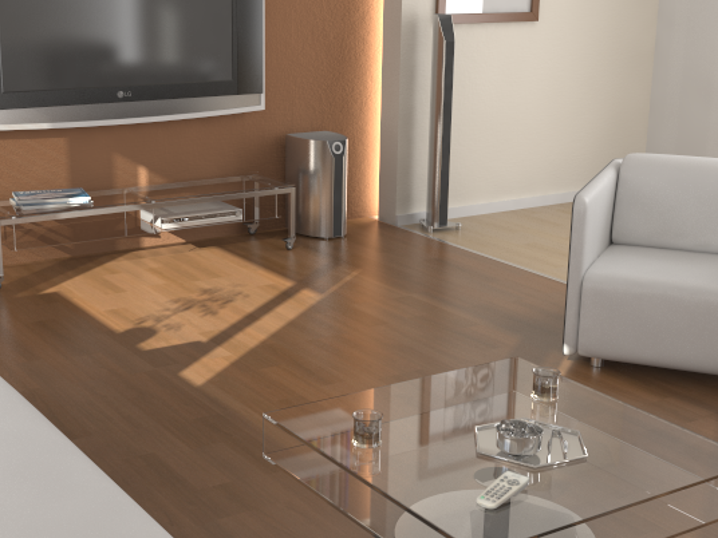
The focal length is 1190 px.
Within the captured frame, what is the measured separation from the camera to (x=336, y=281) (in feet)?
18.2

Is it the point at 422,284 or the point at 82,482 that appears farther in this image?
the point at 422,284

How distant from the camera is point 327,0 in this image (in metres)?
6.40

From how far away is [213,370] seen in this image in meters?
4.36

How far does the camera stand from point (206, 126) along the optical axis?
6.16 metres

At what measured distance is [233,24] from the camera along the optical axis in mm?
6013

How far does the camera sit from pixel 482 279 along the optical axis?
5.64 metres

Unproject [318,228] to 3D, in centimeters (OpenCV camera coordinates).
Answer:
(-22, -22, 633)

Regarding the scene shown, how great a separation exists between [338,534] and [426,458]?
40 centimetres

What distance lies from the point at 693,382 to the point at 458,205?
2.77 metres

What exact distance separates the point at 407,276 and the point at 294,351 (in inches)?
47.9

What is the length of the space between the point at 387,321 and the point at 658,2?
3569 mm

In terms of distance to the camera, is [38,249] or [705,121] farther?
[705,121]

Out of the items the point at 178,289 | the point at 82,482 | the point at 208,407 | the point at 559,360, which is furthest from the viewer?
the point at 178,289

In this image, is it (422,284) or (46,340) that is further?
(422,284)

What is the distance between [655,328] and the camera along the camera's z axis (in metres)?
4.26

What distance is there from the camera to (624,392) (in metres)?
4.23

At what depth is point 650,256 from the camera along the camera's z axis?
4.60 m

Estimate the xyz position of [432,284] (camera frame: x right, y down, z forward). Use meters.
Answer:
(0.34, 0.07, 5.53)

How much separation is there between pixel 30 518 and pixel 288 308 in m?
2.77

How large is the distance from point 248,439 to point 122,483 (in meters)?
0.48

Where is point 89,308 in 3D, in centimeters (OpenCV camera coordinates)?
(-116, 17, 506)

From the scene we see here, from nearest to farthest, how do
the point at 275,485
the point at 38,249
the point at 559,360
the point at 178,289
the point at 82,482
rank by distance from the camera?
the point at 82,482 → the point at 275,485 → the point at 559,360 → the point at 178,289 → the point at 38,249
